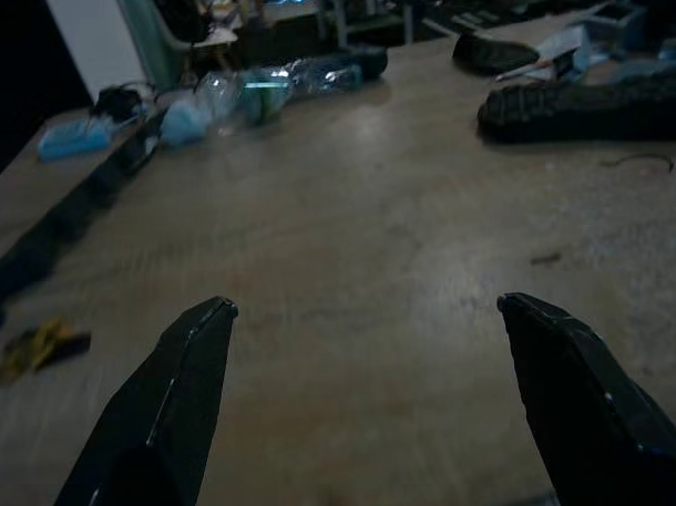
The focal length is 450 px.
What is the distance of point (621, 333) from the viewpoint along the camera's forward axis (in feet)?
0.790

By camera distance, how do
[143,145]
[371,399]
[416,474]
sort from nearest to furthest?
[416,474]
[371,399]
[143,145]

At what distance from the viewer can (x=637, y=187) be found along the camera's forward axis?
13.54 inches

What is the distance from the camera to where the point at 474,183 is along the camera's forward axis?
0.380 meters

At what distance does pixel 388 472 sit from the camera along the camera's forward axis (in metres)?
0.200

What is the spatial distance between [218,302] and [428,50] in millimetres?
706

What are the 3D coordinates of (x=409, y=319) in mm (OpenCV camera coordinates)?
(42, 39, 269)

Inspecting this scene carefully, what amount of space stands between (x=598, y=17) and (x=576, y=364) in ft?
2.241

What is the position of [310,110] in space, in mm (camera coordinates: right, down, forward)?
(-33, -177, 565)

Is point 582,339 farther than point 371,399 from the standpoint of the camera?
No

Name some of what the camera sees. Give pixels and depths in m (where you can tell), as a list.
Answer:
- small yellow scrap [39, 347]: 0.287 m
- clear plastic bottle [272, 88]

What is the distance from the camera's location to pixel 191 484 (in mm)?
77

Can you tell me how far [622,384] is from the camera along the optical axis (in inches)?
2.85

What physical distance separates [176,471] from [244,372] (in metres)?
0.186

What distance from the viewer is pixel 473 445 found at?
0.204 metres

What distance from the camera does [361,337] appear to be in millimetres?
262

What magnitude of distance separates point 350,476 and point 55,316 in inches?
9.35

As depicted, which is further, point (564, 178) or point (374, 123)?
point (374, 123)
